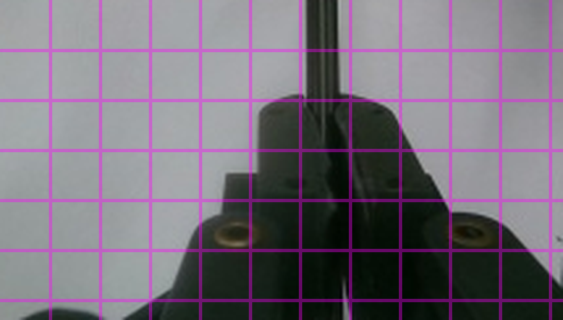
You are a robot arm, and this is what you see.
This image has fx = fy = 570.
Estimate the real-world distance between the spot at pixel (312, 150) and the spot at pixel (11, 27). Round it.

0.17 metres

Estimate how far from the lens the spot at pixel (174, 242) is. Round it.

0.18 metres

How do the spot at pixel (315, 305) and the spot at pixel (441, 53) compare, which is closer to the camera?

the spot at pixel (315, 305)

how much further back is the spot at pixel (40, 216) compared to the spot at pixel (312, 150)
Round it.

0.09 metres

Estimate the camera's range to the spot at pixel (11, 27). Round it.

0.21 metres

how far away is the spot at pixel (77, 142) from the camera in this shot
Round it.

0.19 metres

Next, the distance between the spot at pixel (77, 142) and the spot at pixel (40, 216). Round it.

0.03 metres

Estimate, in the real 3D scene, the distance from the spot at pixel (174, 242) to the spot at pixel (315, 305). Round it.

0.11 metres

